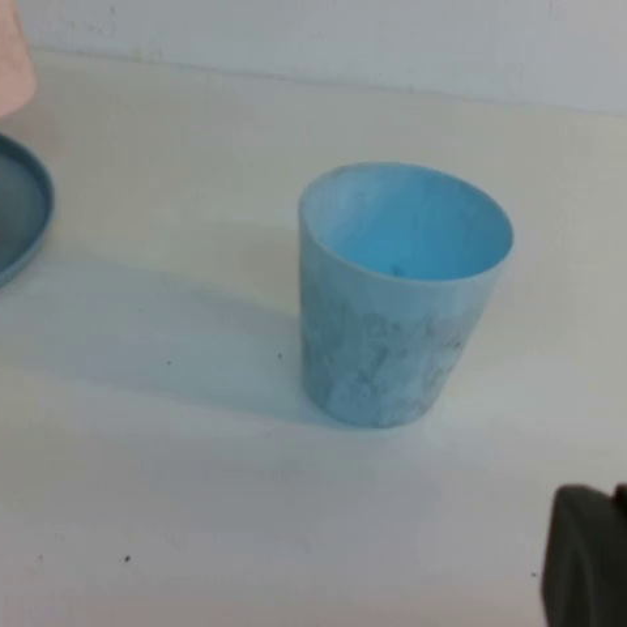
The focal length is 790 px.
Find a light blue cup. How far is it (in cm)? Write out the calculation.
Pixel: (406, 244)
Endpoints: (406, 165), (406, 422)
Apparent size = 422 - 165 = 257 px
True size ≈ 10.6 cm
Distance from the camera = focal length * true size / apparent size = 790 * 10.6 / 257 = 32.6 cm
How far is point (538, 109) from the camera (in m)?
0.59
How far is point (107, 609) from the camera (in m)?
0.26
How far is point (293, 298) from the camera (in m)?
0.39
